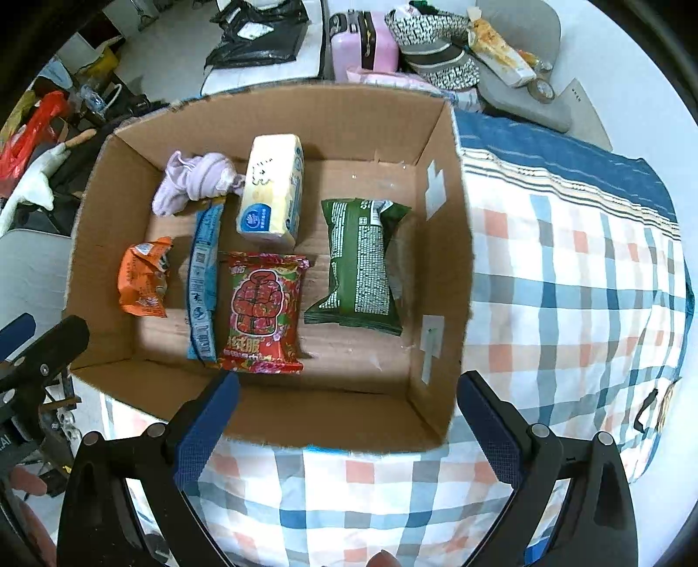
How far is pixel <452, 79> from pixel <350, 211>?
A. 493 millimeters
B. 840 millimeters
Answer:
B
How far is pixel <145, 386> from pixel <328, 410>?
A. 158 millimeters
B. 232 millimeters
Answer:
A
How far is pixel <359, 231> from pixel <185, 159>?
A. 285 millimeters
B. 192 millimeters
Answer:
B
